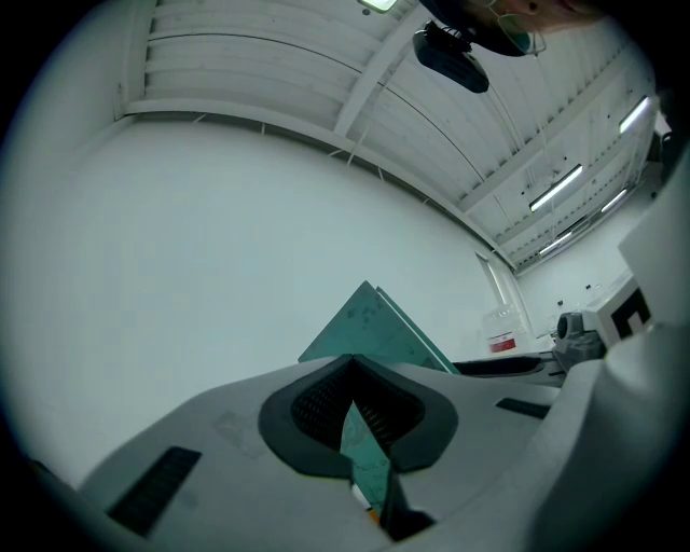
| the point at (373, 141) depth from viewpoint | 1180 millimeters |
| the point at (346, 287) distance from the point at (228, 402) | 573 millimeters |
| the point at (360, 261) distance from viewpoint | 722 millimeters |
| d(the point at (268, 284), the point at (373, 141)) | 1464 millimeters |
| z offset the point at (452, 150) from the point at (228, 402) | 1193 millimeters |
